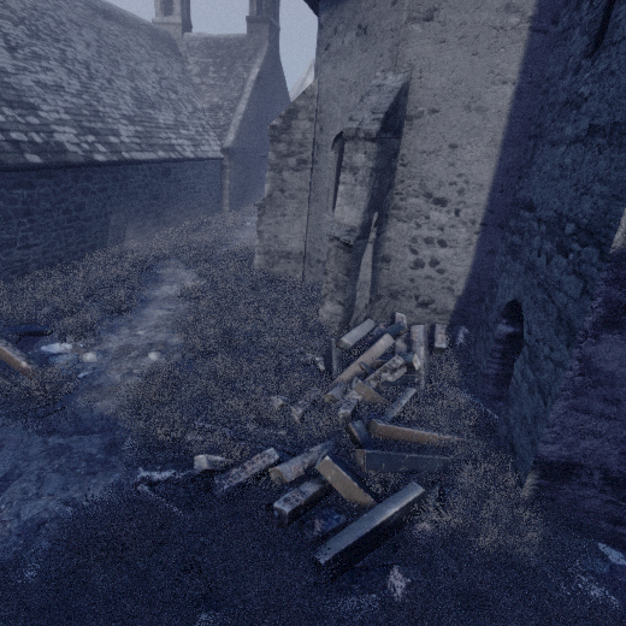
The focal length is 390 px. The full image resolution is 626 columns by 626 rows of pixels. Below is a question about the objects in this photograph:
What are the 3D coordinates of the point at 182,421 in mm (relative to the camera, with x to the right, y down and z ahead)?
(-1660, 1364, 4913)

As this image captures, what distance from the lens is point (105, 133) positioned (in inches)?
433

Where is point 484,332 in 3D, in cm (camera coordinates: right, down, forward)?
(297, 33, 683)

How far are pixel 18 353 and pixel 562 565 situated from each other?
7464mm

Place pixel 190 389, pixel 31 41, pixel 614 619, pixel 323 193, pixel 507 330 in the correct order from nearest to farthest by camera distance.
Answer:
pixel 614 619, pixel 190 389, pixel 507 330, pixel 323 193, pixel 31 41

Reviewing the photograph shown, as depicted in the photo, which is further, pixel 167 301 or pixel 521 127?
pixel 167 301

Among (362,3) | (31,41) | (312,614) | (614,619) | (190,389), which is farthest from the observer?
(31,41)

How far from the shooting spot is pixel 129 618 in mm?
3115

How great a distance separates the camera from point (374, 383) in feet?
19.3

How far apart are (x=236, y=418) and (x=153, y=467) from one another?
116 centimetres

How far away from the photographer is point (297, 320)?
7.61 meters

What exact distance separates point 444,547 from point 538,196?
4412 millimetres

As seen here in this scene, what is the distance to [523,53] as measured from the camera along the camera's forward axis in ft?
20.4

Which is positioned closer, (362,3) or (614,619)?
(614,619)

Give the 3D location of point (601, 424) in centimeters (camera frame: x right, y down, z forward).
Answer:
(282, 108, 394)

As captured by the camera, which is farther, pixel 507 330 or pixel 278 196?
pixel 278 196

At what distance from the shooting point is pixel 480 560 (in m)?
3.70

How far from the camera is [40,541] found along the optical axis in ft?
12.4

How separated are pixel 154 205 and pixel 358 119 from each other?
9111mm

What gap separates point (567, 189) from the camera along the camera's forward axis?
434 cm

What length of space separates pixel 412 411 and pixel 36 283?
340 inches

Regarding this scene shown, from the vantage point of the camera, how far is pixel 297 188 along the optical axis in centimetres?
991

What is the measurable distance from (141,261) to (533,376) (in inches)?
390
